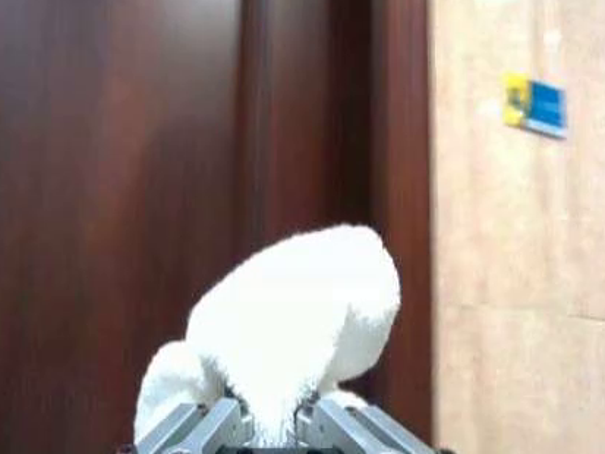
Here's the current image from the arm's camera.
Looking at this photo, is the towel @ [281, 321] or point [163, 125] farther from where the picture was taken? point [163, 125]
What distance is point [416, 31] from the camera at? 0.650 meters
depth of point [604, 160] 0.808 meters
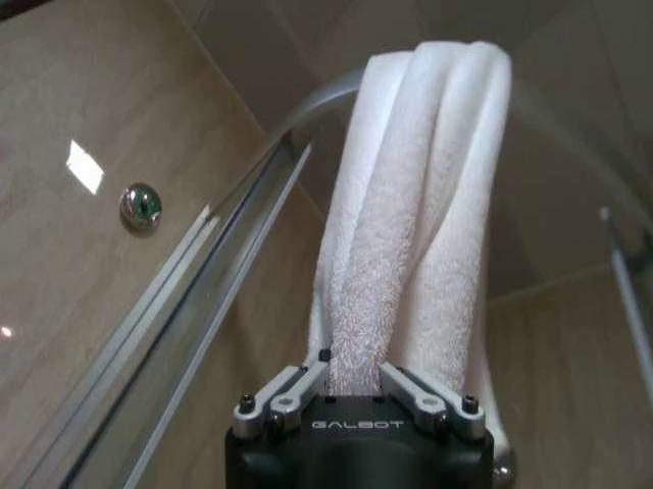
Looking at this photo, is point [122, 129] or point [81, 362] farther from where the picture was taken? point [122, 129]
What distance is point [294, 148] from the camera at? 0.662 meters
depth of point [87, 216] 0.744 meters
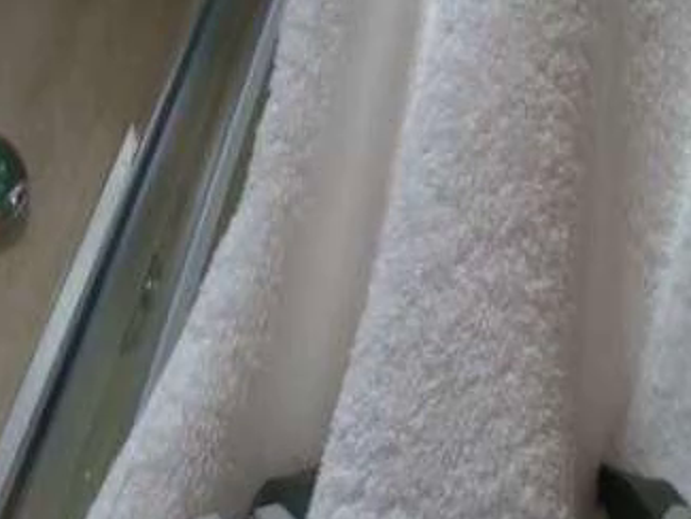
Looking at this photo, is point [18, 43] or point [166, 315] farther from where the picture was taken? point [18, 43]
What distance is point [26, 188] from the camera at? 0.790 meters
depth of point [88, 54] 0.895 meters
